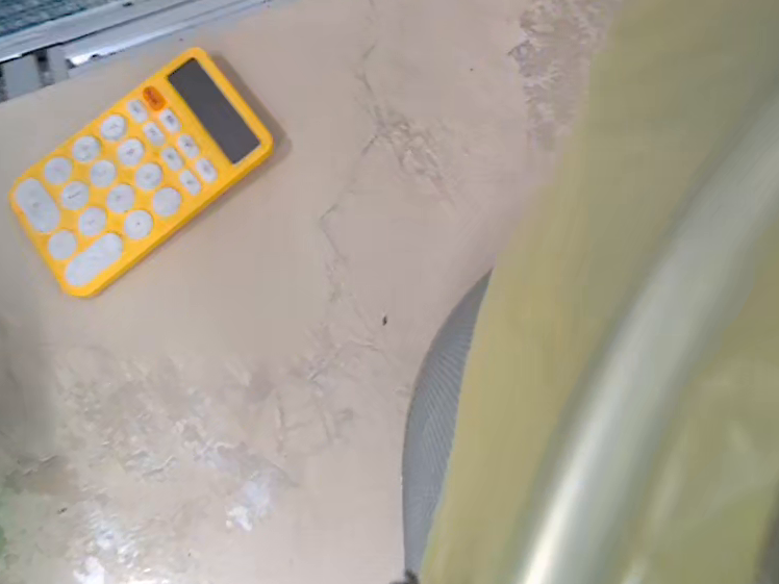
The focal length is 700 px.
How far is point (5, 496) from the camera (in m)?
0.366
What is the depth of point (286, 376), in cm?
38.6
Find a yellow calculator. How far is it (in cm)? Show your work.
Location: (139, 172)
Edge pixels: (38, 251), (237, 93)
Size in pixels = √((237 - 38)² + (251 - 93)²) = 254 px
Actual size ≈ 14.1 cm
Distance = focal length · actual size / size in pixels = 700 · 14.1 / 254 = 38.9 cm
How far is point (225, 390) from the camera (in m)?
0.384
